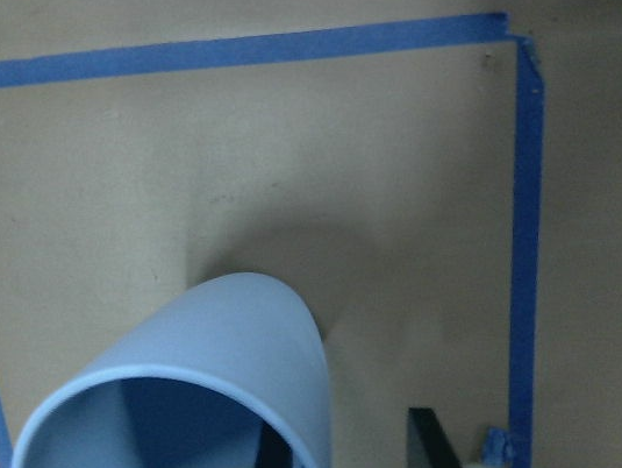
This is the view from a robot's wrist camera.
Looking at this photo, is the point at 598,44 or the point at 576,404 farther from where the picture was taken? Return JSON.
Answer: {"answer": "point at 576,404"}
